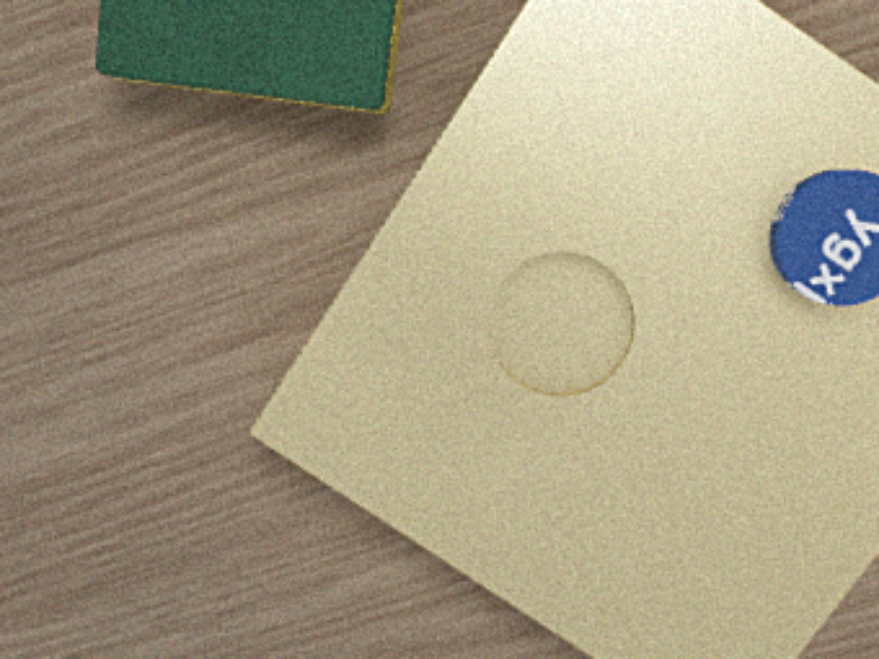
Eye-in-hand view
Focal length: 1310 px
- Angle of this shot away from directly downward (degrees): 7
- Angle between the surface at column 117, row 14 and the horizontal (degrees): 0
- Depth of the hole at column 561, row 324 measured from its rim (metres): 0.007
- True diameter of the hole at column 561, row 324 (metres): 0.044
